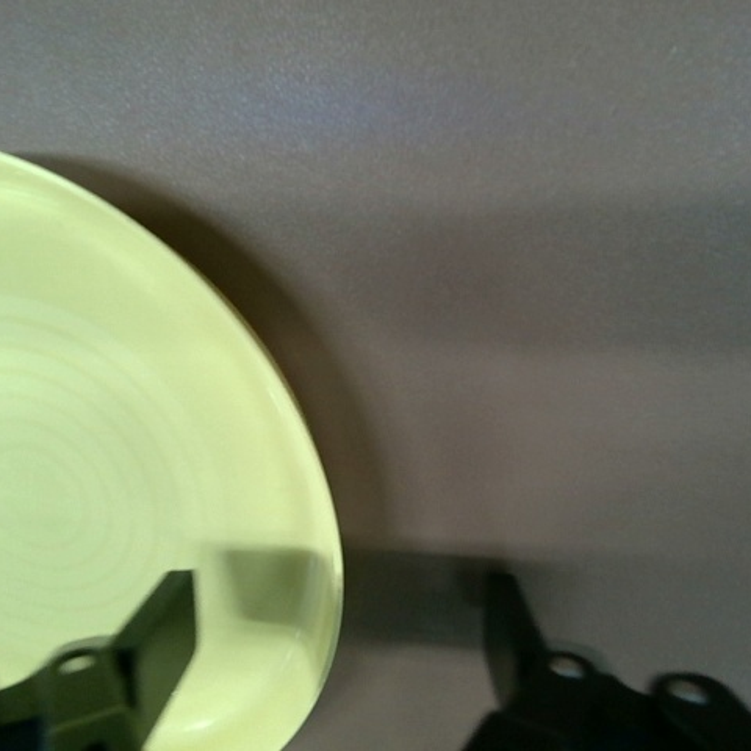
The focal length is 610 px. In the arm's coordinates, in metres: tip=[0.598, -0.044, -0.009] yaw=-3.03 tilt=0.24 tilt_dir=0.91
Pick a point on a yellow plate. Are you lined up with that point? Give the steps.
Yellow plate: pixel (94, 434)
Spot straight below the gripper: (345, 598)
Error right in the image ≈ -0.061 m
Error up in the image ≈ 0.048 m
Image right, in the arm's axes = (cos(yaw), sin(yaw)) = (cos(-3.03), sin(-3.03)) = (-0.994, -0.111)
Image up, in the arm's axes = (-sin(yaw), cos(yaw)) = (0.111, -0.994)
Move = error right × image right + error up × image up = -0.061 × (-0.994, -0.111) + 0.048 × (0.111, -0.994) = (0.066, -0.041) m
New position = tip + move = (0.598, -0.044) + (0.066, -0.041) = (0.664, -0.085) m
Distance to move = √(0.066² + (-0.041)²) = 0.078 m
Lined up (within 0.02 m)? 0.078 ≥ 0.02, so no
